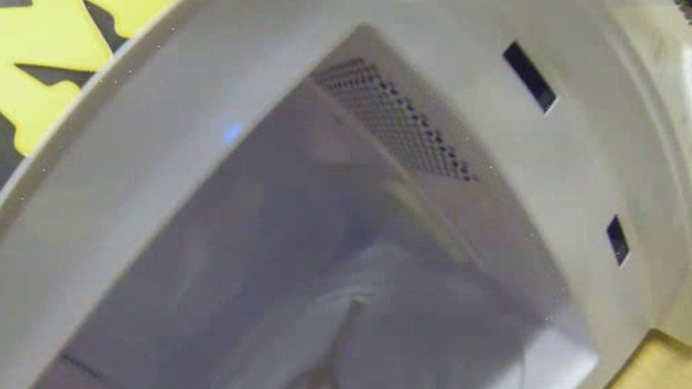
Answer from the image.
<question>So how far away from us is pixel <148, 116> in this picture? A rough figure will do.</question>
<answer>about 7 cm</answer>
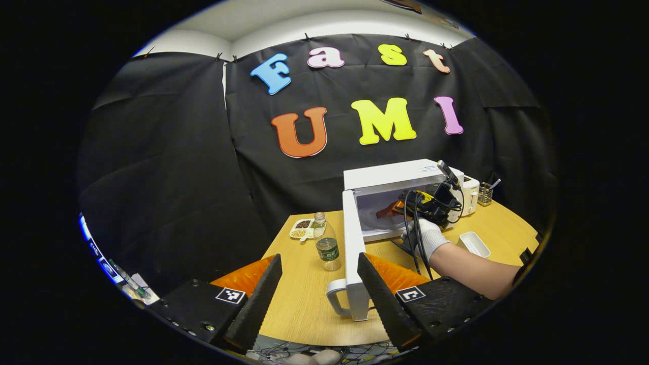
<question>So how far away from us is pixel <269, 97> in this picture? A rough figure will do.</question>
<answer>about 79 cm</answer>
